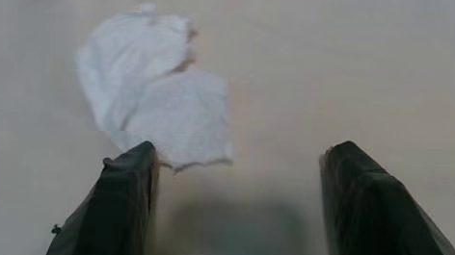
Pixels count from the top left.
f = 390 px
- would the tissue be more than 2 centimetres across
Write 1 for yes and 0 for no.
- 1
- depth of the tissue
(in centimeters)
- 11.9 centimetres
